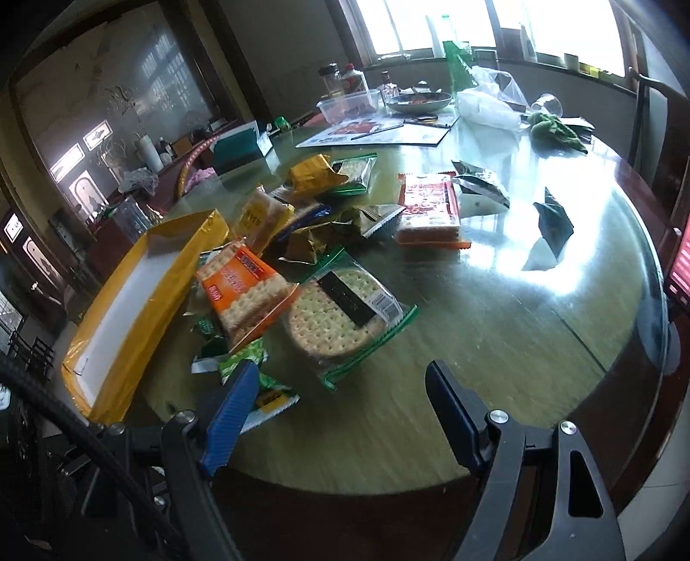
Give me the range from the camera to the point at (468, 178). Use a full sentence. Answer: Relative to the camera, the point at (468, 178) sits at a depth of 26.8 cm.
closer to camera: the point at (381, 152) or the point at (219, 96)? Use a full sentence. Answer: Out of the point at (381, 152) and the point at (219, 96), closest to the camera is the point at (381, 152).
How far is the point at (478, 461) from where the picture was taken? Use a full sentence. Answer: The point at (478, 461) lies at roughly 5.6 cm from the camera.
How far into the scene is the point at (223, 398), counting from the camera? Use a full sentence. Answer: Along the camera's viewing axis, the point at (223, 398) is 8.0 cm out.
